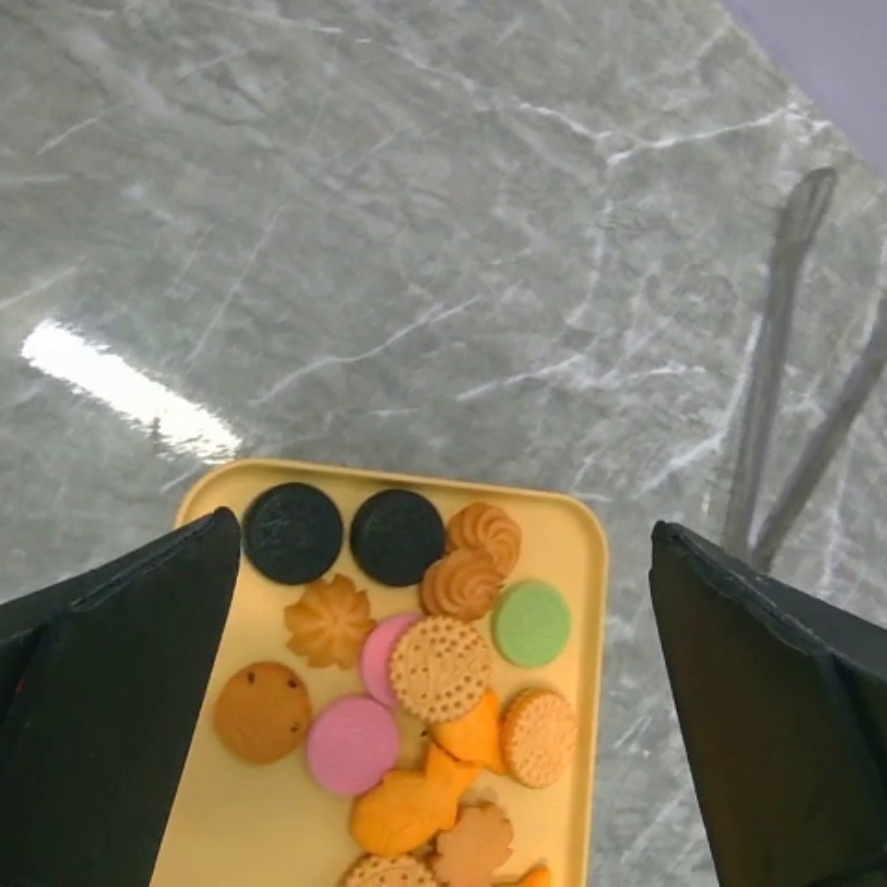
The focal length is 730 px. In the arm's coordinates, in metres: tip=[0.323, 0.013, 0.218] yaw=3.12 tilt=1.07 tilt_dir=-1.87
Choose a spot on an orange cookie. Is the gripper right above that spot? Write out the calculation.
Orange cookie: at (261, 710)
Spot straight below the gripper: (271, 535)
Gap right in the picture: about 0.000 m
Gap up in the picture: about -0.077 m
Picture right, in the arm's axes = (cos(yaw), sin(yaw)) = (cos(3.12), sin(3.12)) = (-1.000, 0.022)
Picture up, in the arm's axes = (-sin(yaw), cos(yaw)) = (-0.022, -1.000)
Move = gap right * picture right + gap up * picture up = 0.000 * (-1.000, 0.022) + (-0.077) * (-0.022, -1.000) = (0.002, 0.077) m
Goal = tip + move = (0.323, 0.013) + (0.002, 0.077) = (0.325, 0.090) m
Distance to move = sqrt(0.002^2 + 0.077^2) = 0.077 m
Lined up (within 0.02 m)? 0.077 >= 0.02, so no
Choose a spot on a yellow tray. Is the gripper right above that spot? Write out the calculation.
Yellow tray: at (248, 826)
Spot straight below the gripper: (271, 535)
Gap right in the picture: about -0.003 m
Gap up in the picture: about -0.128 m
Picture right, in the arm's axes = (cos(yaw), sin(yaw)) = (cos(3.12), sin(3.12)) = (-1.000, 0.022)
Picture up, in the arm's axes = (-sin(yaw), cos(yaw)) = (-0.022, -1.000)
Move = gap right * picture right + gap up * picture up = -0.003 * (-1.000, 0.022) + (-0.128) * (-0.022, -1.000) = (0.006, 0.128) m
Goal = tip + move = (0.323, 0.013) + (0.006, 0.128) = (0.329, 0.141) m
Distance to move = sqrt(0.006^2 + 0.128^2) = 0.128 m
Lined up (within 0.02 m)? 0.128 >= 0.02, so no
